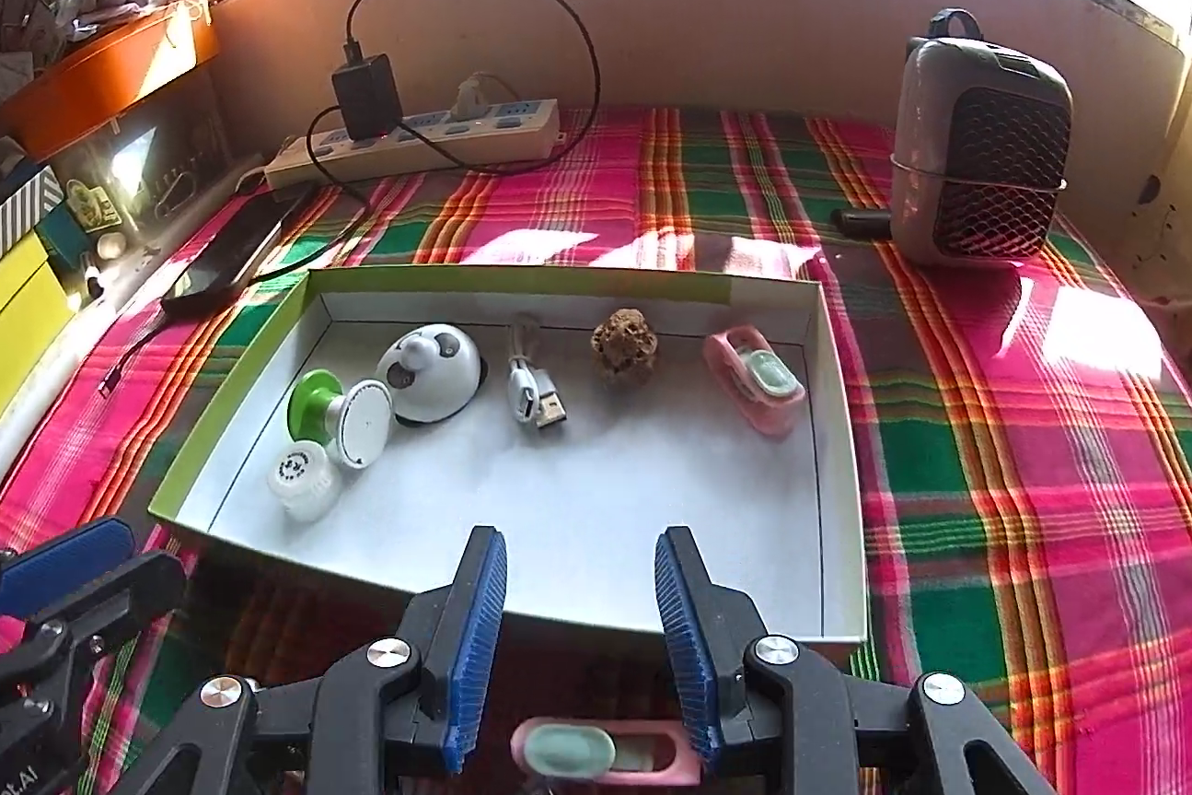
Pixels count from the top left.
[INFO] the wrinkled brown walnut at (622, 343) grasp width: 25 mm
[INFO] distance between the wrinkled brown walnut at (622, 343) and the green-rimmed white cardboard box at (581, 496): 59 mm
